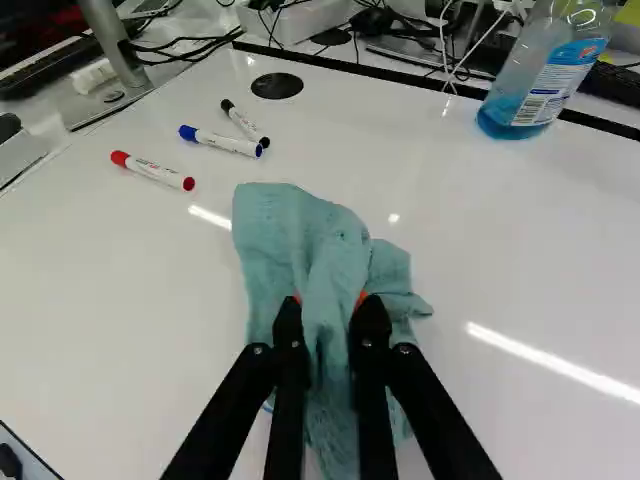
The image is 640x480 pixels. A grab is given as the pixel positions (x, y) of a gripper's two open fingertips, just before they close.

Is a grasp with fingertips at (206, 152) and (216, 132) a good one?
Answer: Yes

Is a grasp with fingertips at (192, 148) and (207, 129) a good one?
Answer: Yes

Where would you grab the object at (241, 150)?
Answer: [[221, 161], [235, 133]]

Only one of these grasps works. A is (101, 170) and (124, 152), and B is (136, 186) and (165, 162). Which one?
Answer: B

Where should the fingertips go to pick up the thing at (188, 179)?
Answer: [[140, 183], [162, 164]]

